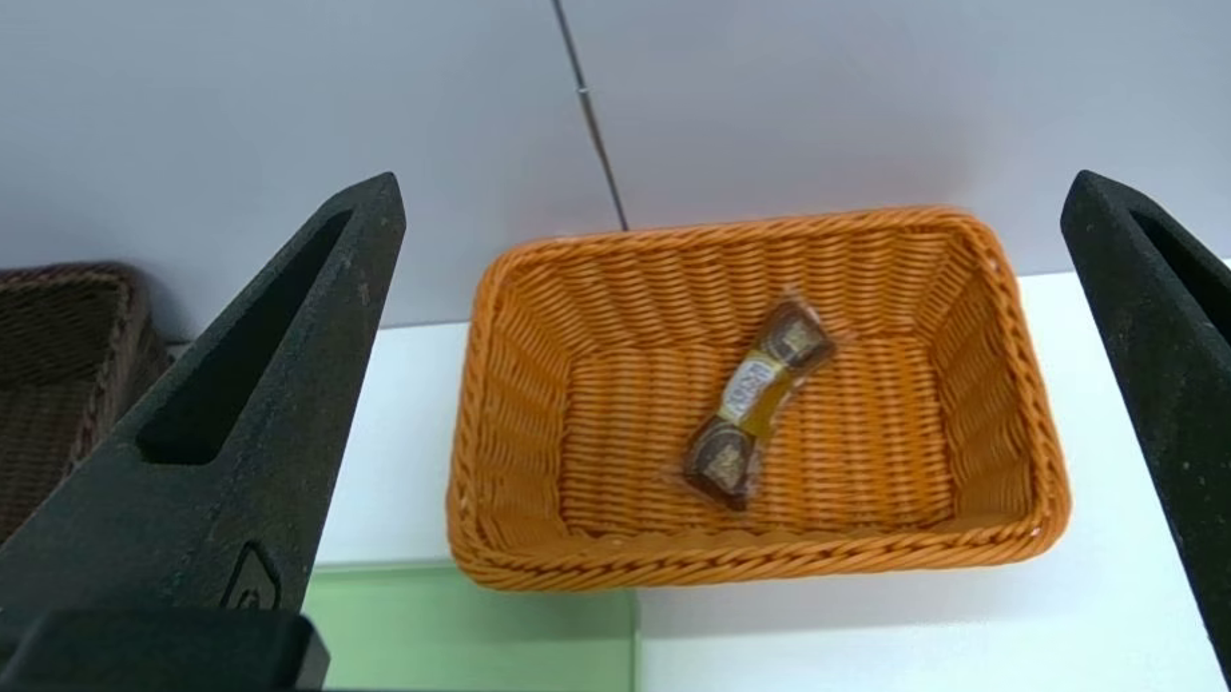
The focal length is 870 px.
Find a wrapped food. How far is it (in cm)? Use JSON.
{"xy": [759, 401], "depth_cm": 47.6}
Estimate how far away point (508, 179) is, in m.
0.478
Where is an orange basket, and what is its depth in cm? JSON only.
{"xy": [755, 561], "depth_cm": 39.3}
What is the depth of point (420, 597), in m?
0.491
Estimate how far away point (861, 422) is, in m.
0.503
